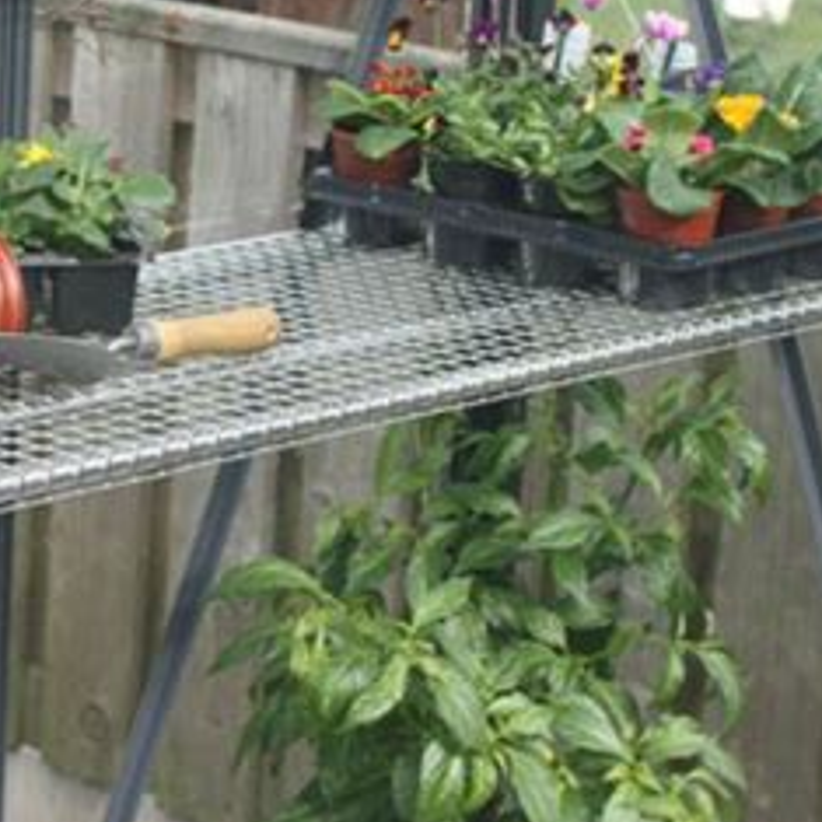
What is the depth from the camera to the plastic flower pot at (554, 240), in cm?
332.4
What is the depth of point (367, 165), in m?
3.44
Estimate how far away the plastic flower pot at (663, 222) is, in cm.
323.6
